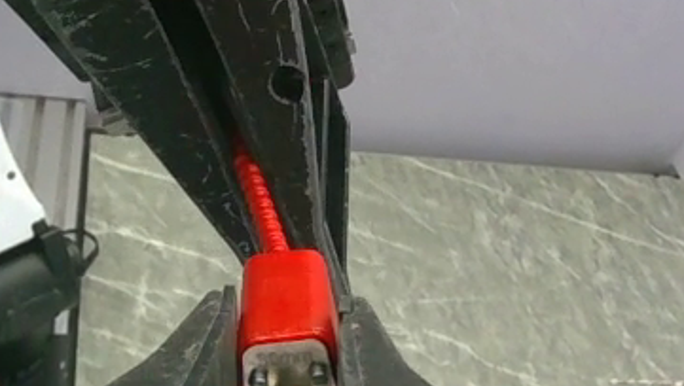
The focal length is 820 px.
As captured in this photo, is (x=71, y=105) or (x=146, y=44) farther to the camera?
(x=71, y=105)

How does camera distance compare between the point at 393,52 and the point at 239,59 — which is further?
the point at 393,52

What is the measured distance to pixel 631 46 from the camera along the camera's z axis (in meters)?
0.894

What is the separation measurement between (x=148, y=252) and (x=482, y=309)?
0.318 m

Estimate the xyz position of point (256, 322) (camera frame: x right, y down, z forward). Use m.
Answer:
(-0.015, 0.022, 0.141)

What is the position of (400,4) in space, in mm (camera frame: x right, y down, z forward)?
(56, -182, 803)

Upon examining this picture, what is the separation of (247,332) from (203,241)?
2.070 feet

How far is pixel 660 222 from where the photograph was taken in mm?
945

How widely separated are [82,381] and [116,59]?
514 mm

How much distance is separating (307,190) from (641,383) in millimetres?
676

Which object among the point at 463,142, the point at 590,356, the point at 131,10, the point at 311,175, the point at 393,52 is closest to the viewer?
the point at 131,10

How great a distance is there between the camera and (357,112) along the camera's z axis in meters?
0.898

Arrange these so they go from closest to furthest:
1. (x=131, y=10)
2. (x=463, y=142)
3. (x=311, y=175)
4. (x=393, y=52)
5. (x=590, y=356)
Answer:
(x=131, y=10)
(x=311, y=175)
(x=590, y=356)
(x=393, y=52)
(x=463, y=142)

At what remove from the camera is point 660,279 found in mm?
882

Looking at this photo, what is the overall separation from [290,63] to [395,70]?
2.253 ft

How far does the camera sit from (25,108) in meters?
0.810

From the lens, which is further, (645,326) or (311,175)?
(645,326)

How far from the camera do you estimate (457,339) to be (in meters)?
0.758

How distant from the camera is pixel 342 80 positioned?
245mm

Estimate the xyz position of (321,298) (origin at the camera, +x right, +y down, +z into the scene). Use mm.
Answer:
(-4, 19, 149)

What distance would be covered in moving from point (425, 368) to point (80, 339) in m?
0.296

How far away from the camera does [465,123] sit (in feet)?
3.073

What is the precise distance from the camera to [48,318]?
0.545m
